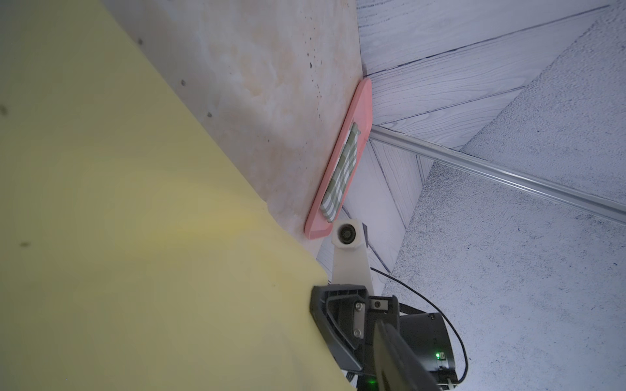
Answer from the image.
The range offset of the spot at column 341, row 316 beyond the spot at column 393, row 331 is 90mm.
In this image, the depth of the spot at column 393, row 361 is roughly 70mm.
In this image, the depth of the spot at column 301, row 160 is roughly 297mm.
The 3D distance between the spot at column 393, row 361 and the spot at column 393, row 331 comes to 16mm.
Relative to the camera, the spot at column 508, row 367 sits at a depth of 537mm.
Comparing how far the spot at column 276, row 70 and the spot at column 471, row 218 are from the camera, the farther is the spot at column 471, row 218.
